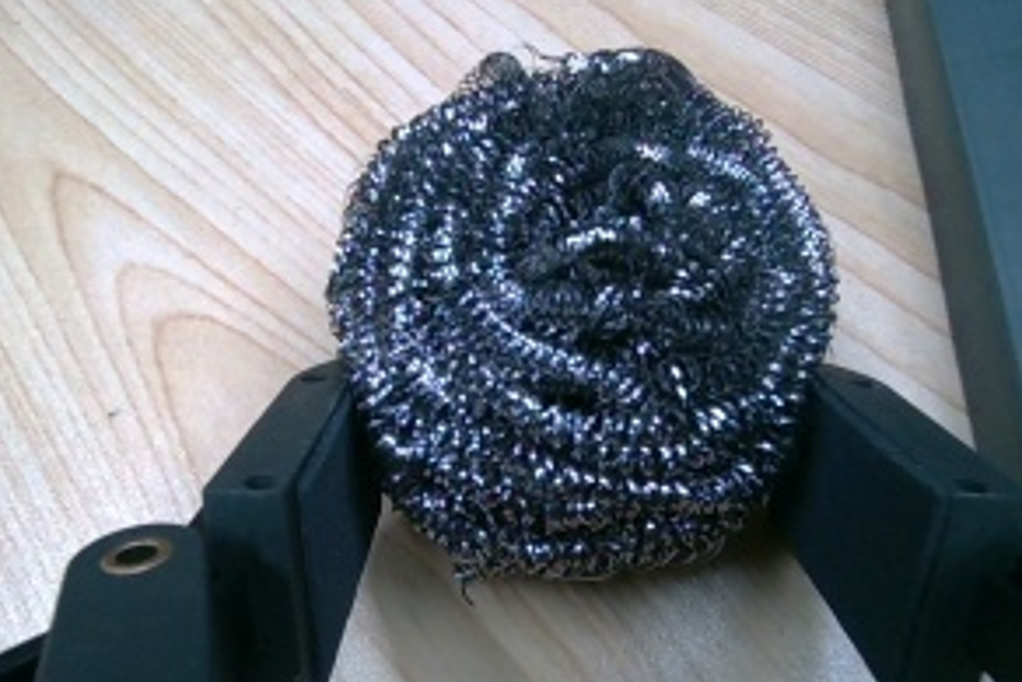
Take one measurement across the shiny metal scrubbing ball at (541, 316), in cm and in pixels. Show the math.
Physical size ≈ 5.7 cm
Endpoints: (335, 327), (831, 301)
Size in the image = √((831 − 335)² + (327 − 301)²) = 497 px
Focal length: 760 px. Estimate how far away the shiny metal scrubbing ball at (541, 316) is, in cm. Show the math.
Distance from the camera = focal length × physical size ÷ size in the image = 760 × 5.7 ÷ 497 = 8.7 cm
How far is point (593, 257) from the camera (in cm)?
8.2
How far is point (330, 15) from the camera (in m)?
0.170
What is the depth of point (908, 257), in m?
0.130
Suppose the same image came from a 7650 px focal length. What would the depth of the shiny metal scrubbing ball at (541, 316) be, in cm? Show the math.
Distance from the camera = focal length × physical size ÷ size in the image = 7650 × 5.7 ÷ 497 = 87.7 cm
